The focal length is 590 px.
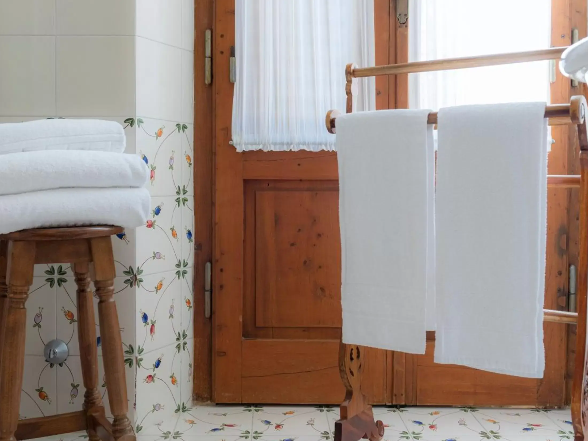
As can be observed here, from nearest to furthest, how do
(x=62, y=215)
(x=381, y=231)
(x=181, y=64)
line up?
(x=62, y=215) → (x=381, y=231) → (x=181, y=64)

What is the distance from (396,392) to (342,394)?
0.16 m

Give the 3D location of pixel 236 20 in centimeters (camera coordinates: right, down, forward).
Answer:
(-17, -59, 172)

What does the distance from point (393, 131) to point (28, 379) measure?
1170 millimetres

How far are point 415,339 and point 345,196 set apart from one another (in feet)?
1.18

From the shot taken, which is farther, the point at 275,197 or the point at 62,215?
the point at 275,197

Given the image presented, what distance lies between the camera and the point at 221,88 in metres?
1.76

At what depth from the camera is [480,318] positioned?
1264 millimetres

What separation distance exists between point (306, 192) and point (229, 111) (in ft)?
1.11

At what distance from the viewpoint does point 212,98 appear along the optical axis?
5.83 ft

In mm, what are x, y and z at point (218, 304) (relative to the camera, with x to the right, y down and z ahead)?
(-232, 257, 1792)

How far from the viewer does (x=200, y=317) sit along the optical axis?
1809 millimetres

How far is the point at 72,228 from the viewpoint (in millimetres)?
1177

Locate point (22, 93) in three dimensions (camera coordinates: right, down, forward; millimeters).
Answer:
(-729, -341, 1529)

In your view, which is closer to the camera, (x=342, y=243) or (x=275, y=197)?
(x=342, y=243)

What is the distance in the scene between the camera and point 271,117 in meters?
1.73

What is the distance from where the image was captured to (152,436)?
1.59 meters

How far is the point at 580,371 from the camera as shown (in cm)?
131

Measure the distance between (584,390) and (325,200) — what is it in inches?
32.2

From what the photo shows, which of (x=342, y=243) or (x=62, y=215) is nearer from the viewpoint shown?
(x=62, y=215)

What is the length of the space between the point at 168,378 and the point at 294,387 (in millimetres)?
383

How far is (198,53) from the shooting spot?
1.76 meters

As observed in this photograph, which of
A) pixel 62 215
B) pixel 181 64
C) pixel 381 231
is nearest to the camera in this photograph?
pixel 62 215
